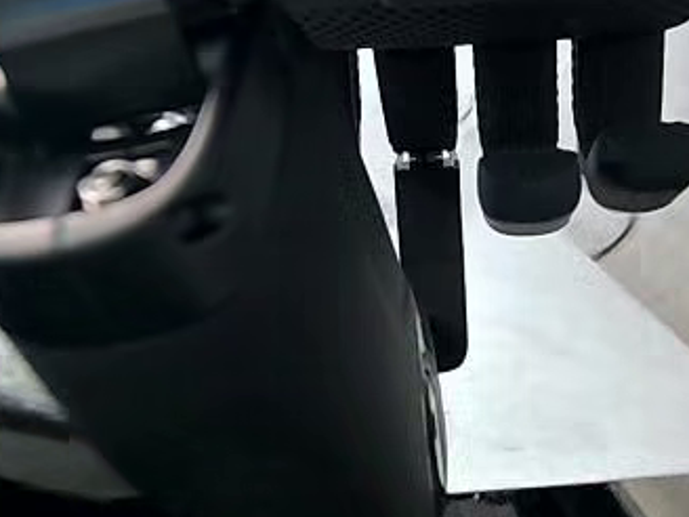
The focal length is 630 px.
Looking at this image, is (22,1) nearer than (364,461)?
Yes

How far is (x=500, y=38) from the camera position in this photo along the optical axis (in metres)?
0.089

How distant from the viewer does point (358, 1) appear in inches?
2.99

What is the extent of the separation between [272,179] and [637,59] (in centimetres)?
8.6

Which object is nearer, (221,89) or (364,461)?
(221,89)

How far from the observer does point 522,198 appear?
12.8cm

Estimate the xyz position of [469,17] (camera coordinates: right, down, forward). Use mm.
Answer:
(16, -32, 82)

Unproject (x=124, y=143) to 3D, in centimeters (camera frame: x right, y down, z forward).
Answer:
(-1.7, -0.9, 5.5)

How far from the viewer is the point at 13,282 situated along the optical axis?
2.21 inches

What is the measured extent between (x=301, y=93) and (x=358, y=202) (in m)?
0.016

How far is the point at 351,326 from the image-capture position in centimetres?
7.3

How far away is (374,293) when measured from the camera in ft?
0.260

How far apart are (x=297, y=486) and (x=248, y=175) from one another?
35 mm

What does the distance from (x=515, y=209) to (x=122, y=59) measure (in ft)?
0.306

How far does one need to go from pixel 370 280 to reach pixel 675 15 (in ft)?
0.164

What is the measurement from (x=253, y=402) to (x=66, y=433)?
0.229 m

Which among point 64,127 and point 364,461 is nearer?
point 64,127

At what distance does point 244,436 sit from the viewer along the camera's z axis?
0.066 m

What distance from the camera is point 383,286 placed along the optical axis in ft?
0.269

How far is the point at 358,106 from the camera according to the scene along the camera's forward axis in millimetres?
112

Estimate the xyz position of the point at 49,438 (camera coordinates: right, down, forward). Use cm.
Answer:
(-10.3, 6.4, 26.7)
